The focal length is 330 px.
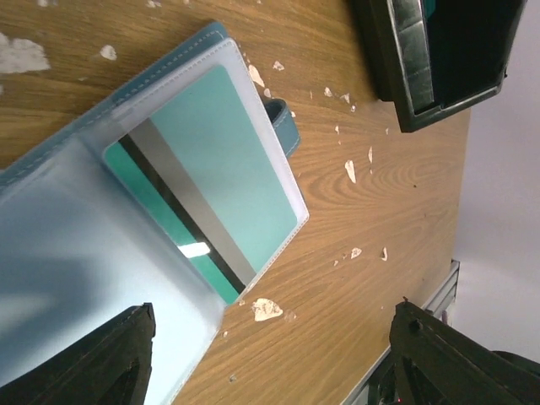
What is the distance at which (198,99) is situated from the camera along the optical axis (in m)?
0.116

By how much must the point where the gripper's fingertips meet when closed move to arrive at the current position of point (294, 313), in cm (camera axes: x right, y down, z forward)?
(1.6, 3.5, 11.7)

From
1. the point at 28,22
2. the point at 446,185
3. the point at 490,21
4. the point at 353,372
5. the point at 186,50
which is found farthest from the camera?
the point at 446,185

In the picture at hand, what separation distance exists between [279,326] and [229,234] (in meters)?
0.092

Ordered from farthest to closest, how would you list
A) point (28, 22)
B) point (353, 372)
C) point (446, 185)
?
1. point (446, 185)
2. point (353, 372)
3. point (28, 22)

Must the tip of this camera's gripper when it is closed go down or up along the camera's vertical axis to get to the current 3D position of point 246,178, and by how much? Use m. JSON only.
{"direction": "up", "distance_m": 0.046}

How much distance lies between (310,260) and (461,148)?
43.5 centimetres

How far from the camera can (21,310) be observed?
96mm

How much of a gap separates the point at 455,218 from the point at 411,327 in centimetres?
54.9

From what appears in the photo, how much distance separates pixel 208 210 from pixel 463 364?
3.69 inches

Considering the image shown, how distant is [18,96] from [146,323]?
0.238 feet

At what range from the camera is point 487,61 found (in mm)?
234

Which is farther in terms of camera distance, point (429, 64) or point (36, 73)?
point (429, 64)

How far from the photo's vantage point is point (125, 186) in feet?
0.339

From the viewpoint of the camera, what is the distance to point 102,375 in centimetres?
7.2

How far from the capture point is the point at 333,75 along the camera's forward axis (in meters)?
0.207

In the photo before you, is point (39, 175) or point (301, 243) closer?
point (39, 175)

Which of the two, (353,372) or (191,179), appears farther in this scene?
(353,372)

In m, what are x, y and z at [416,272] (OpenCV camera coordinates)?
(0.188, 0.085, 0.420)

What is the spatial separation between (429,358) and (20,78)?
0.127 meters

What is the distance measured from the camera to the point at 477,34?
0.834 feet

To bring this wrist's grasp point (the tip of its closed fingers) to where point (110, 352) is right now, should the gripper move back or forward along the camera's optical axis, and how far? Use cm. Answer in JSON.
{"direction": "back", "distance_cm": 2.0}

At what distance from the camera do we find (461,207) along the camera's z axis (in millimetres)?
610

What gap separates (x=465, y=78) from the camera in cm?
23.4

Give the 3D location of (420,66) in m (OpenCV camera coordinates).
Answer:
(0.096, -0.088, 0.207)

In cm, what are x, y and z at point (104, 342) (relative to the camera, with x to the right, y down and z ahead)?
(-3.7, 3.0, 7.3)

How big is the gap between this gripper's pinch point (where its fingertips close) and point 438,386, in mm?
44
